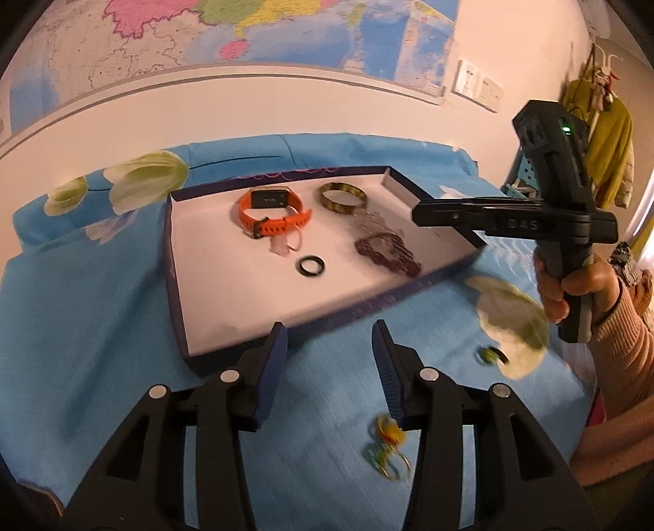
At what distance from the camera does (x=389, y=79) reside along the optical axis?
346mm

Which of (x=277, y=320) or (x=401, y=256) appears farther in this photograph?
(x=401, y=256)

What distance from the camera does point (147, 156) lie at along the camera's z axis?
0.245m

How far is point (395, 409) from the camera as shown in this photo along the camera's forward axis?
0.071 m

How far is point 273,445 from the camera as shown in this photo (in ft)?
0.368

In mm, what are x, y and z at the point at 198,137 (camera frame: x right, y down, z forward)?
(-177, -173, 278)

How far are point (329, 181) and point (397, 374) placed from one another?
27.4 cm

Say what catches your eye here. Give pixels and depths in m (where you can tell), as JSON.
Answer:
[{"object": "white-lined tray", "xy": [180, 262], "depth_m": 0.190}, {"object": "orange watch", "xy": [272, 213]}, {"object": "blue floral cloth", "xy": [82, 327]}]

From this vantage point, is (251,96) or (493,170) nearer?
(251,96)

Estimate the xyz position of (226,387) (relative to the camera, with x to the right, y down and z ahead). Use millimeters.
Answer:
(-33, 40, 69)

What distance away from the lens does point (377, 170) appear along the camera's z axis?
0.339 metres

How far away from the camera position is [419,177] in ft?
1.349

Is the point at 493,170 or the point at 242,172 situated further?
the point at 493,170

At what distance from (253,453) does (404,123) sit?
53.9 centimetres

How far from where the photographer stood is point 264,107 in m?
0.297

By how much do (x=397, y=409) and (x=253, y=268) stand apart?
16.3 centimetres

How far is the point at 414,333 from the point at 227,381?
0.497ft

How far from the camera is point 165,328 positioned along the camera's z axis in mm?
147
